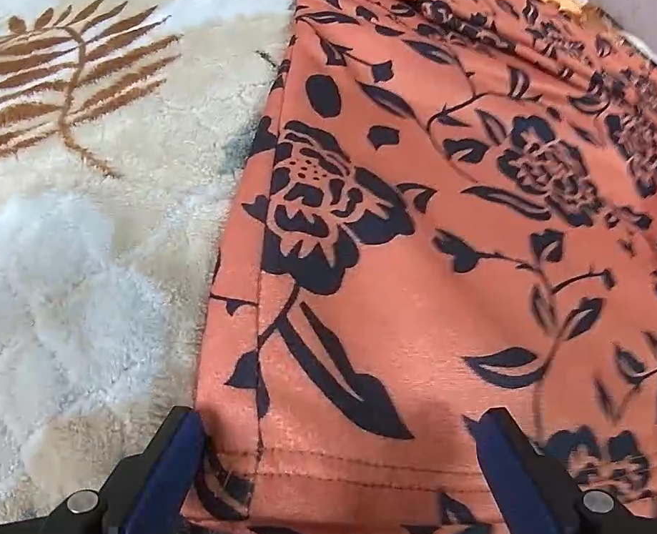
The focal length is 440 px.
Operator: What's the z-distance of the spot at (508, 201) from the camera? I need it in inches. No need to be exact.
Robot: 7
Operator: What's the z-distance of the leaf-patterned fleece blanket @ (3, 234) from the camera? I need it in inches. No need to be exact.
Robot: 5
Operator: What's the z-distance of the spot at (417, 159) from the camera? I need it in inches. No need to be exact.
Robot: 7
